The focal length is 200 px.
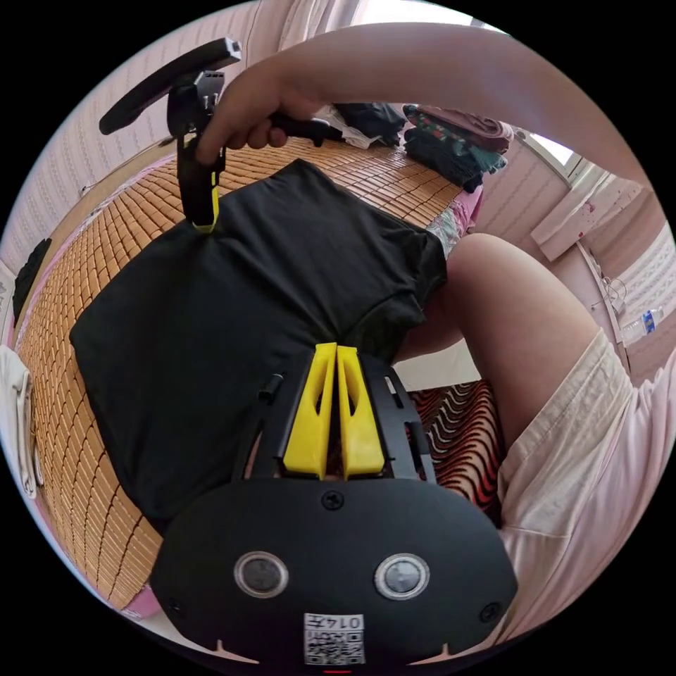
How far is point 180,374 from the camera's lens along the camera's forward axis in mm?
141

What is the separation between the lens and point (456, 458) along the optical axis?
166 millimetres

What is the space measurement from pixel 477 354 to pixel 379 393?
235 millimetres

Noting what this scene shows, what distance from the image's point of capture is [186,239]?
190 mm

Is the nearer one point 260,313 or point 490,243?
point 260,313

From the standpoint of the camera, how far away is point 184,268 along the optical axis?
17.6 cm

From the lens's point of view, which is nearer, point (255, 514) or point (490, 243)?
point (255, 514)

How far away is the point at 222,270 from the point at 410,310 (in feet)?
0.675

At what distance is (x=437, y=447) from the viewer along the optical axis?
195 millimetres

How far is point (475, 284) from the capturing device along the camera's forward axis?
236mm

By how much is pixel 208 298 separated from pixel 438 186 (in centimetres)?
54.6

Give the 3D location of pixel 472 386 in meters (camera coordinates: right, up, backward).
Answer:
(0.170, -0.054, -0.217)

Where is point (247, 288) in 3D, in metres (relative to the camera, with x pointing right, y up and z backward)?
(-0.091, 0.056, -0.180)

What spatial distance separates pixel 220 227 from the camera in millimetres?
204

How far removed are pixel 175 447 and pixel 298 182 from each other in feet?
1.288

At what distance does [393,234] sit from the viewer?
0.778 feet

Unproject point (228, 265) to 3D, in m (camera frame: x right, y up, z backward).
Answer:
(-0.121, 0.086, -0.186)

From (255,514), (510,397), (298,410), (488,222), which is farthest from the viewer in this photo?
(488,222)

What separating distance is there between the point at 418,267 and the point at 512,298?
131 mm

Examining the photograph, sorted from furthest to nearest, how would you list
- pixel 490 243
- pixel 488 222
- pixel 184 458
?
pixel 488 222, pixel 490 243, pixel 184 458

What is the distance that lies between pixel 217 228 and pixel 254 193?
0.096 metres

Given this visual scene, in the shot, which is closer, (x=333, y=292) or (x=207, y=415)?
(x=207, y=415)

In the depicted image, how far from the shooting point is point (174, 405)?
0.431 ft
